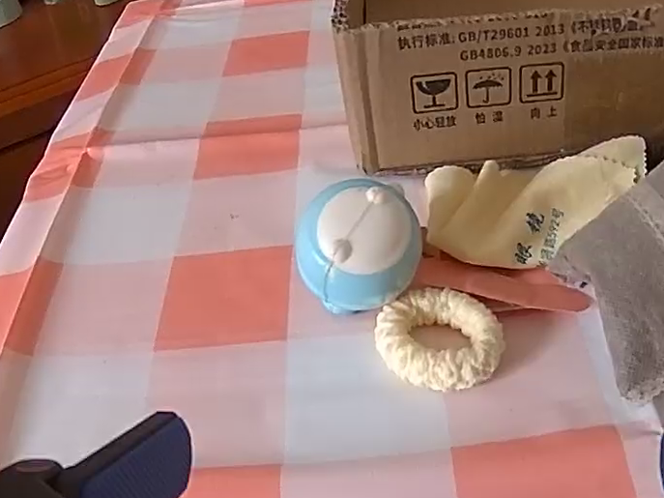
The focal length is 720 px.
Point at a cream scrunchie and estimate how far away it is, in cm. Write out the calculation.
Location: (421, 366)
Opposite edges: (375, 339), (503, 339)
Size in the image = 503 - 375 = 128 px
True size ~ 4.5 cm
Distance = focal length * true size / size in the image = 720 * 4.5 / 128 = 25.3 cm
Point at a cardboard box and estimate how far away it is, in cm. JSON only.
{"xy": [539, 25], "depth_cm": 29.8}
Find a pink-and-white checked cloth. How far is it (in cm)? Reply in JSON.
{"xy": [142, 282], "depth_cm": 30.1}
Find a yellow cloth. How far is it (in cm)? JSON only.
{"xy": [502, 217], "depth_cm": 29.4}
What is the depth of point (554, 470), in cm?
22.2
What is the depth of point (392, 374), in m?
0.26
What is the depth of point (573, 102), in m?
0.33
